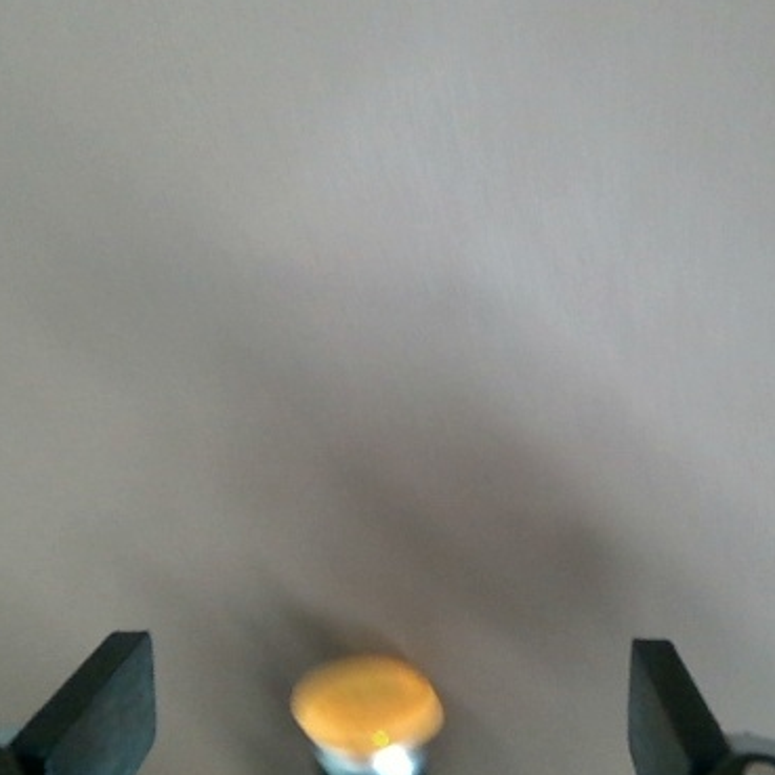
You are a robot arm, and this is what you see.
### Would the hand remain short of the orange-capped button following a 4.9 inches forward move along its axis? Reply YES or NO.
NO

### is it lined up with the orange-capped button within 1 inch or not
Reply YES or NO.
NO

